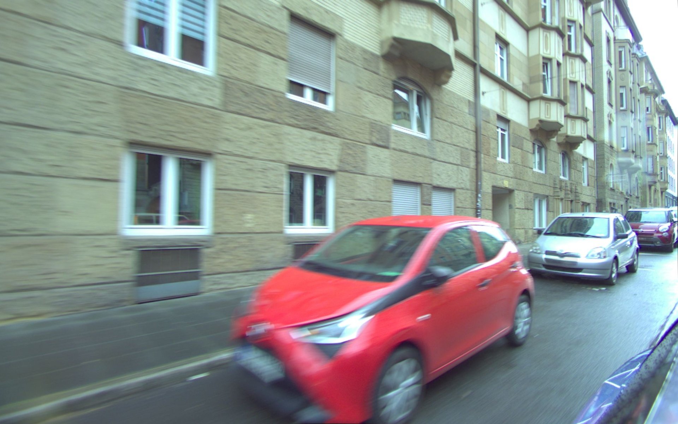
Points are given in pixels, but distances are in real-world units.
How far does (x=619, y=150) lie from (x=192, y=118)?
3399 cm

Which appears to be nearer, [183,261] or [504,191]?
[183,261]

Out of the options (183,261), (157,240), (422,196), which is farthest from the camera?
(422,196)

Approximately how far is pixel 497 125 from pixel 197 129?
11.8 meters

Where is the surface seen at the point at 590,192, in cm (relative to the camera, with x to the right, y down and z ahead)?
(1621, -96, 2221)

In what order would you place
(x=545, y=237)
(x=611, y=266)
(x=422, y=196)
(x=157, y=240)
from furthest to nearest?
(x=422, y=196) > (x=545, y=237) > (x=611, y=266) > (x=157, y=240)

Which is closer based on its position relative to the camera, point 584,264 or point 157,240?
point 157,240

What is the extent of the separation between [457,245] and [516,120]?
538 inches

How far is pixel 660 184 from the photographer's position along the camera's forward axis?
1669 inches

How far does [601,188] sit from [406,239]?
28799 mm

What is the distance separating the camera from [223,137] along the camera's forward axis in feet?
20.9

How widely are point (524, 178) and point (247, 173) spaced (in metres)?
13.4

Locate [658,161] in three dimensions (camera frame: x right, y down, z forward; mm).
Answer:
(36184, -5013, 39101)

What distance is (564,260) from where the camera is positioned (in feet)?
24.7

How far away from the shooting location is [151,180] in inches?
390

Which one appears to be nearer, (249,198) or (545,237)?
(249,198)

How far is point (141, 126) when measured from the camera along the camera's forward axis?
5486mm

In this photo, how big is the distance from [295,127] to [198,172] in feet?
7.04

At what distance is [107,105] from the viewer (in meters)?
5.18

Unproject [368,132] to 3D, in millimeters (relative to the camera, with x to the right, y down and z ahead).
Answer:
(850, -1832, 8872)

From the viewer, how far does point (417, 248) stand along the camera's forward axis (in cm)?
496

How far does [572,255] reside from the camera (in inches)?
294

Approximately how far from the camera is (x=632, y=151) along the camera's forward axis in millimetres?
28471
